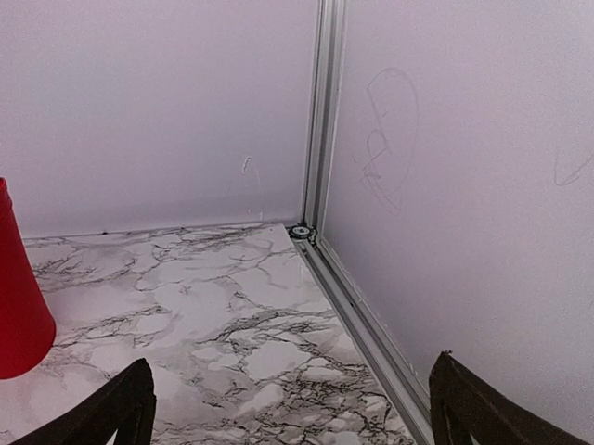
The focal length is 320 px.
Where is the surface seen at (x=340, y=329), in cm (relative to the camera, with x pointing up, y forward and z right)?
(-10.8, 29.9, 5.0)

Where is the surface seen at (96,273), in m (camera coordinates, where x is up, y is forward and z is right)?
(-0.067, 0.343, -0.239)

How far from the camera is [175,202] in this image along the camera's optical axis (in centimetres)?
47.8

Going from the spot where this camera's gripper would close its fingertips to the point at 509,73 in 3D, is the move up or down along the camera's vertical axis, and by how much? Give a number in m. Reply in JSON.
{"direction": "up", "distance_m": 0.155}

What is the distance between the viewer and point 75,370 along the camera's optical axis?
21.6 cm

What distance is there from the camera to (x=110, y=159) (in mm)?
419

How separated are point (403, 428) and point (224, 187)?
1.337 feet

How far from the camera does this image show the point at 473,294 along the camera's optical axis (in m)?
0.226

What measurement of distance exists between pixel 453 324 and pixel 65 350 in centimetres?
35.6

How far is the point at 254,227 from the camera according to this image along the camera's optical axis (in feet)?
1.584

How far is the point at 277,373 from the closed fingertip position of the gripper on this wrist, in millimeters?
172

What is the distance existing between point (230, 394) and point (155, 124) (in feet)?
1.204

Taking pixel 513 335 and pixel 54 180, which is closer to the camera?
pixel 513 335

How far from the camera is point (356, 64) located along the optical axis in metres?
0.383

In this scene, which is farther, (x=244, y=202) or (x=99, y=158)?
(x=244, y=202)

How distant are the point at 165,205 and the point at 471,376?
47.5cm

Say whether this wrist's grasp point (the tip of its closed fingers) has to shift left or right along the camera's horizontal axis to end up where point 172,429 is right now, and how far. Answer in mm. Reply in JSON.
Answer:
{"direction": "left", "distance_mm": 86}

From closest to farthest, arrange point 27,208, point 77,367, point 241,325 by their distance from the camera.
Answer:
1. point 77,367
2. point 241,325
3. point 27,208

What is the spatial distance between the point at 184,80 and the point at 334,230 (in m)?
0.316

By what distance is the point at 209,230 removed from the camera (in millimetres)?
466

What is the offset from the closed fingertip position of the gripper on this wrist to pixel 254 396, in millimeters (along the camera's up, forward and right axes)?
(-86, 130, -28)

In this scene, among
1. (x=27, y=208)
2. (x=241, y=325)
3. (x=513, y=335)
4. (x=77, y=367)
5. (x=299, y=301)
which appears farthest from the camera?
(x=27, y=208)

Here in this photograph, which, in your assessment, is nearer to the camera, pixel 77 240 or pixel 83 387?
pixel 83 387

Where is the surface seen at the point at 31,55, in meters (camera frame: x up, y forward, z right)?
(0.236, 0.312, -0.371)

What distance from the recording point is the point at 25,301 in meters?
0.203

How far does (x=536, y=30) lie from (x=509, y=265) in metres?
0.166

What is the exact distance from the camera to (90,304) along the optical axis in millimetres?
294
